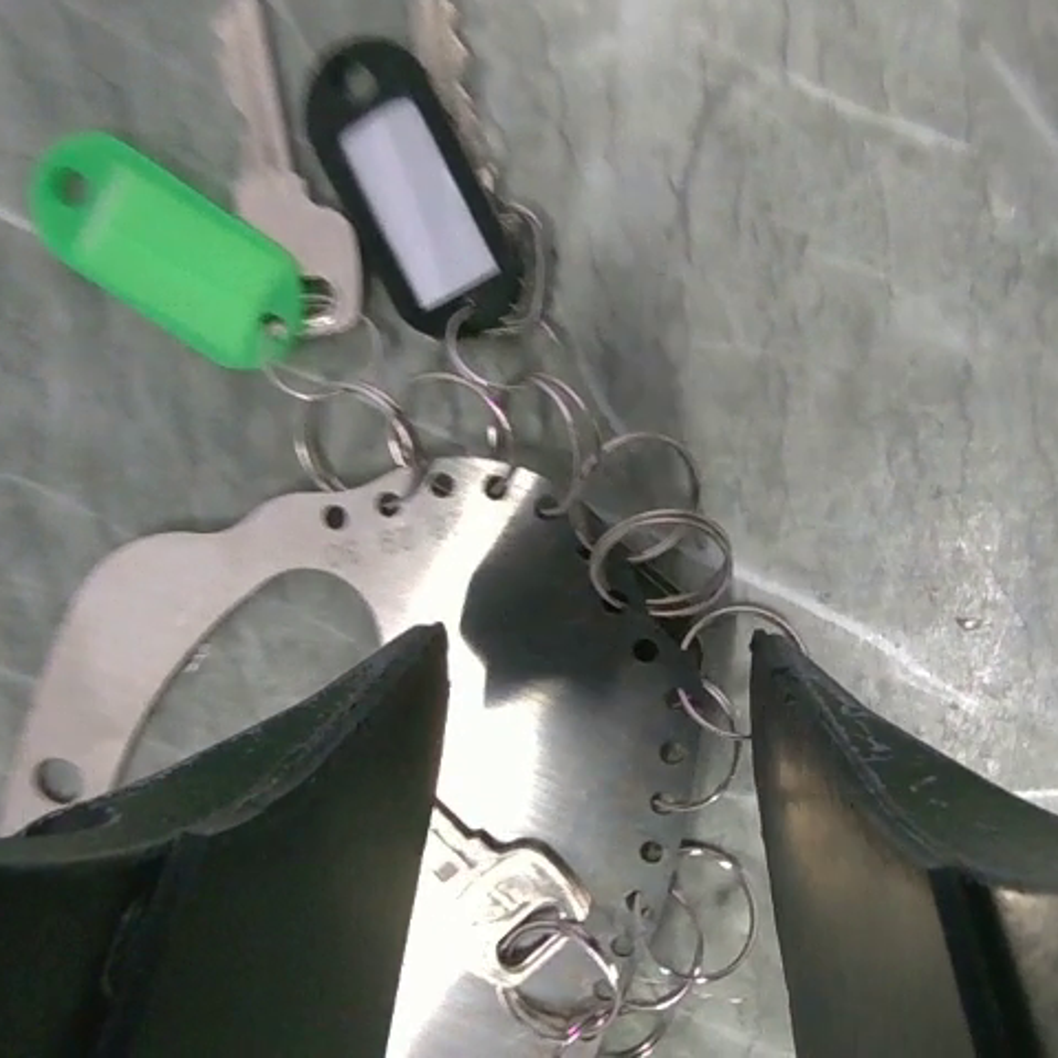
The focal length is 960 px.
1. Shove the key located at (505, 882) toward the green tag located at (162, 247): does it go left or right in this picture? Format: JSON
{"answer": "left"}
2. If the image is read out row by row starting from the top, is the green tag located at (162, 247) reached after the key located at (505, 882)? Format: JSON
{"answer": "no"}
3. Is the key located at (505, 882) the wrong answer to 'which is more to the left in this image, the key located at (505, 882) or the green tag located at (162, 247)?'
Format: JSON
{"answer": "yes"}
